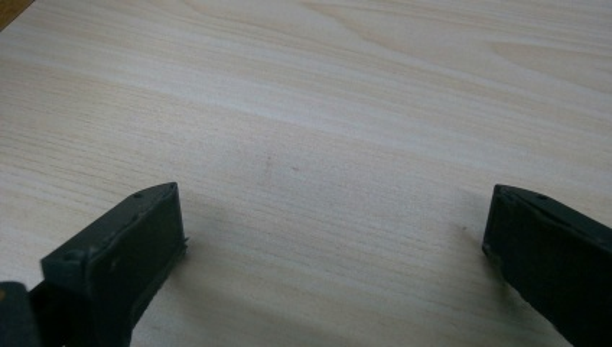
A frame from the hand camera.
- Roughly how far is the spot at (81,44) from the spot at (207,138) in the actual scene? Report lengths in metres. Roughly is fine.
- approximately 0.08 m
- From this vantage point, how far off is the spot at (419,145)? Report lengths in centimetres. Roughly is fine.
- approximately 11 cm
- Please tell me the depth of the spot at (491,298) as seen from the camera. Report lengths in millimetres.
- approximately 90 mm
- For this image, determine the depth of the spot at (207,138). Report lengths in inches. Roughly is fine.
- approximately 4 in
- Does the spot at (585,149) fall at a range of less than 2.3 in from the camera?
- no
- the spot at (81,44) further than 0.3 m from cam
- no
